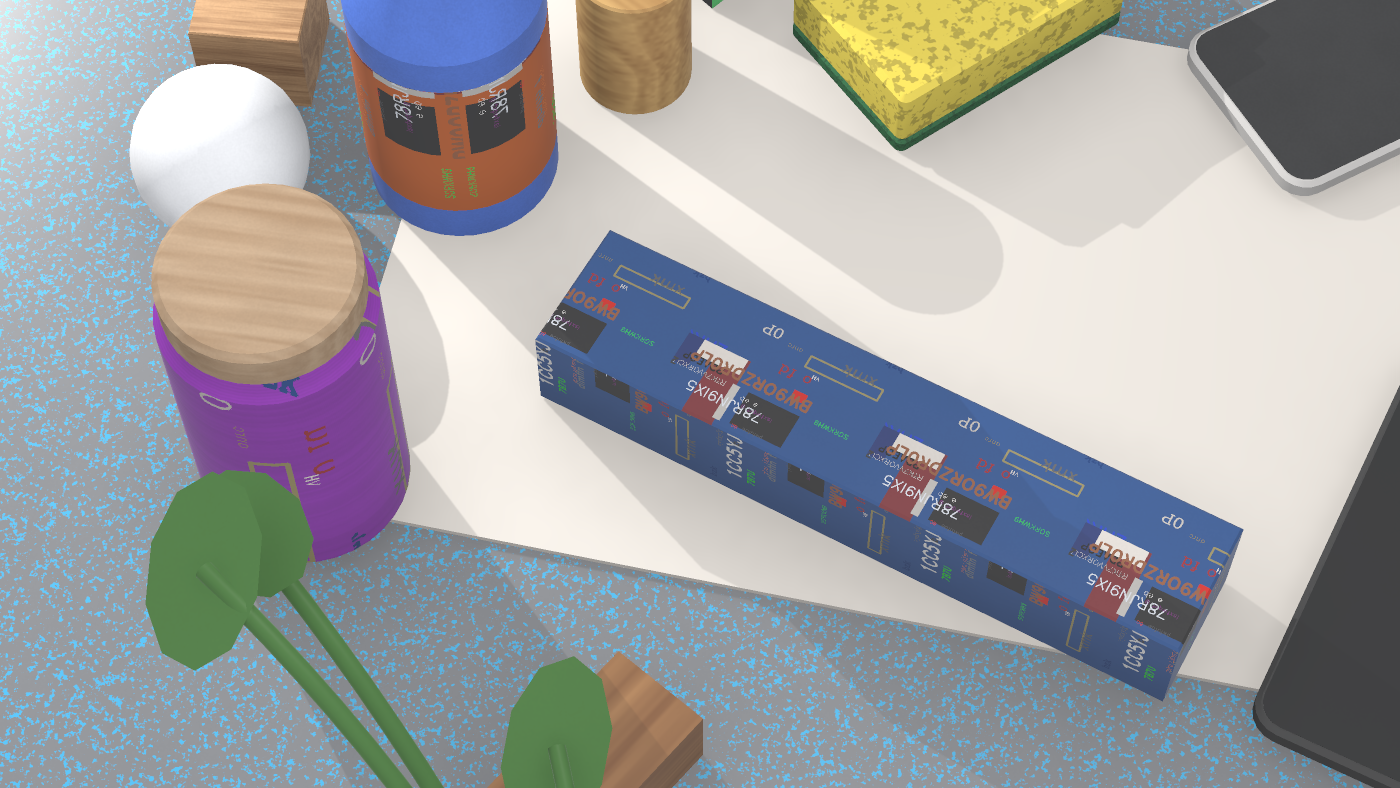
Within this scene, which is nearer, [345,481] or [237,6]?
[345,481]

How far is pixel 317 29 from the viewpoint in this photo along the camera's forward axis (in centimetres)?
97.3

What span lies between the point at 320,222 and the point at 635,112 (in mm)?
191

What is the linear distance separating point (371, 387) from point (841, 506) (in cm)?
14.7

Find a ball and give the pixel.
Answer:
(215, 138)

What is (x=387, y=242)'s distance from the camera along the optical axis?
94.9 cm

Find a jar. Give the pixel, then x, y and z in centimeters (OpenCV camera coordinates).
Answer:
(284, 356), at (-11.2, -1.0, 78.5)

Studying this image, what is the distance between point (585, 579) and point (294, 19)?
0.211m

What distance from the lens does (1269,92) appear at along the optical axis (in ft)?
3.167

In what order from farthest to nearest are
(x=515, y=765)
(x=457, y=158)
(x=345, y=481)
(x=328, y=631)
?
1. (x=457, y=158)
2. (x=345, y=481)
3. (x=515, y=765)
4. (x=328, y=631)

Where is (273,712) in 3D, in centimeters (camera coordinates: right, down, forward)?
(-12.6, 9.4, 86.7)

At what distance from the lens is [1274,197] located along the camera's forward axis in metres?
0.955

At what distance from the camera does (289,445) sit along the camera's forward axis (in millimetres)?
819

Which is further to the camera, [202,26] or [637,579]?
[202,26]

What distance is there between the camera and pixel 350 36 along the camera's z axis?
88.4 centimetres

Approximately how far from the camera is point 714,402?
87.6 cm

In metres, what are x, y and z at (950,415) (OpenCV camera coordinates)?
(0.075, 0.006, 0.873)

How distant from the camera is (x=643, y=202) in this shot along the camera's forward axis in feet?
3.130

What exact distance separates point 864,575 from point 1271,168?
0.199 metres
